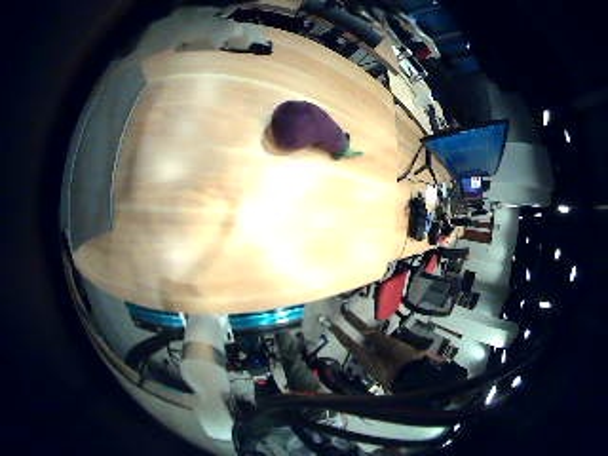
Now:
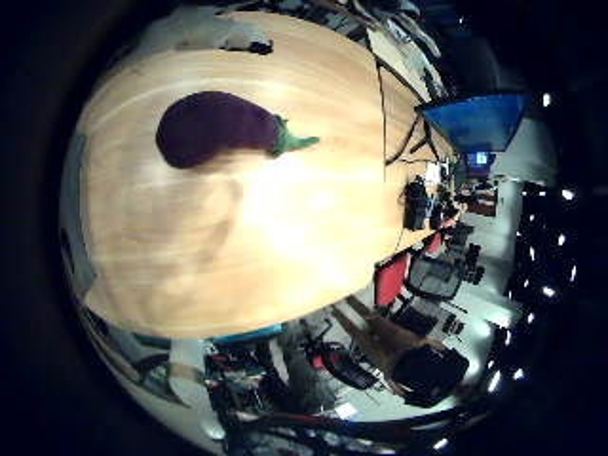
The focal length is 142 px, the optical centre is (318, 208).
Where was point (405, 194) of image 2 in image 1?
[409, 207]
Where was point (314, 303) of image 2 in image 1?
[342, 284]
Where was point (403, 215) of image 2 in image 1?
[407, 225]
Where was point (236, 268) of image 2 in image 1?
[295, 237]
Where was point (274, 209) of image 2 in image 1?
[330, 195]
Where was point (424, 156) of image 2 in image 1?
[425, 179]
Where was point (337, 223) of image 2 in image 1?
[365, 215]
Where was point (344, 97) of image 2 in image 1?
[374, 128]
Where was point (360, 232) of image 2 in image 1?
[379, 227]
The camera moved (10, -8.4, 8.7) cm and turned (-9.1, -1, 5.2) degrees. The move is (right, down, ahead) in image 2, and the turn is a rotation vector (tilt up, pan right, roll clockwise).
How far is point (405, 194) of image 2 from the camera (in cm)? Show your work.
Match in image 1: (409, 207)
Lens distortion: too large to triangulate
Estimated depth: about 50.8 cm
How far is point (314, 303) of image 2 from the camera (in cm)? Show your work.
Match in image 1: (342, 284)
Lens distortion: too large to triangulate
Estimated depth: about 30.5 cm
